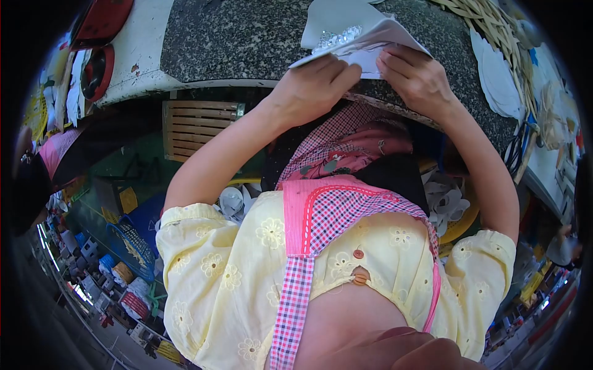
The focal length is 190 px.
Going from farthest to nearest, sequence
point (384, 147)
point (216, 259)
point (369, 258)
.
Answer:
point (384, 147) → point (369, 258) → point (216, 259)

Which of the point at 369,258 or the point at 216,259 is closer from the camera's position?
the point at 216,259

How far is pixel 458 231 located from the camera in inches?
34.21

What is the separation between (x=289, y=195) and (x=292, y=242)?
59 millimetres

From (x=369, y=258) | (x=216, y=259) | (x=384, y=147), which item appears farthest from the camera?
(x=384, y=147)

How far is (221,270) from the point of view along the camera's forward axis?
174mm

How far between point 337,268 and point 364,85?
0.24 meters

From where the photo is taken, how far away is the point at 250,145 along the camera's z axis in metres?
0.22

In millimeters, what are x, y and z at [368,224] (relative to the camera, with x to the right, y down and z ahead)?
(83, 30, 220)

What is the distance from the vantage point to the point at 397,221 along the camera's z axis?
0.657 feet

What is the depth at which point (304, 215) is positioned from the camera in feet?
0.67

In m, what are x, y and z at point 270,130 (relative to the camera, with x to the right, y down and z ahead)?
(-0.035, -0.081, 0.211)

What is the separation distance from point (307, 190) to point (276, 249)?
0.272ft

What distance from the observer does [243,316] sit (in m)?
0.14

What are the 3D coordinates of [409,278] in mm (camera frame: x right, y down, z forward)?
(113, 83, 160)

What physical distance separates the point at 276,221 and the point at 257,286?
0.239 ft

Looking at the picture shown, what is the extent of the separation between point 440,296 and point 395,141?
32.6cm

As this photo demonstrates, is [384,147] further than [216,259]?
Yes

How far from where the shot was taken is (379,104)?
25.9cm

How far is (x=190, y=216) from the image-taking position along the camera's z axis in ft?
0.69

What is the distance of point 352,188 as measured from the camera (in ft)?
0.81

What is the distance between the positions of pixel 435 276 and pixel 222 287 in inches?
8.71
